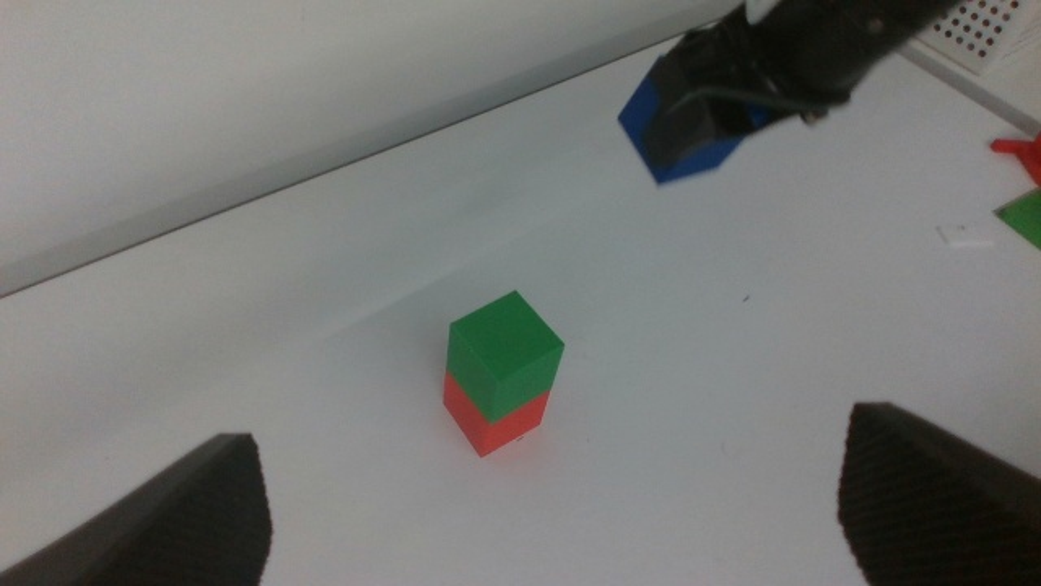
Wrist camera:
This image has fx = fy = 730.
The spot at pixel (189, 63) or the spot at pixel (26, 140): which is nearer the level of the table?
The spot at pixel (26, 140)
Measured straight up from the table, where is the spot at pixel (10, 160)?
6.2 cm
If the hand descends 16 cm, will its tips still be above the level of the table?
Yes
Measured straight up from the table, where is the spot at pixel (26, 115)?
9.3 cm
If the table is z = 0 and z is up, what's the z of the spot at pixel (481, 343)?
9.3 cm
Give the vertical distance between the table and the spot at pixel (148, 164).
1.7 cm
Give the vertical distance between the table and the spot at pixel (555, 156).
0.0 cm
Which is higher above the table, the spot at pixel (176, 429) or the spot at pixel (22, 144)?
The spot at pixel (22, 144)
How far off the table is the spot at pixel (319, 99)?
2.8 cm
